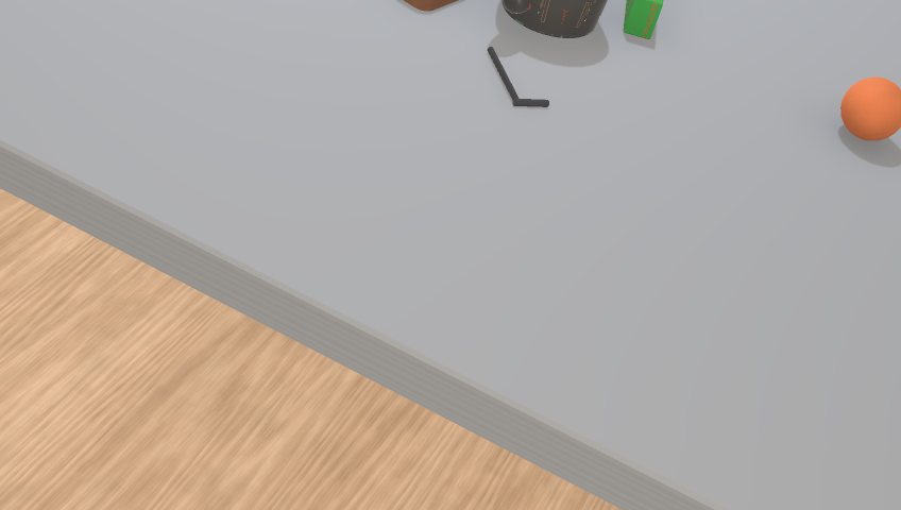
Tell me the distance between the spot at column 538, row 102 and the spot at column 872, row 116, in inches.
Approx. 8.3 inches.

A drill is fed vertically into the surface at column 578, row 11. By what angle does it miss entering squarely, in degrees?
Approx. 86 deg.

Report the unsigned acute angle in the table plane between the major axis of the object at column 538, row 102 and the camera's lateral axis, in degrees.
Approx. 74 deg.

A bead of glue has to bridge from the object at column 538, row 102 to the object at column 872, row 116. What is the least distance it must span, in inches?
Approx. 7.6 inches.

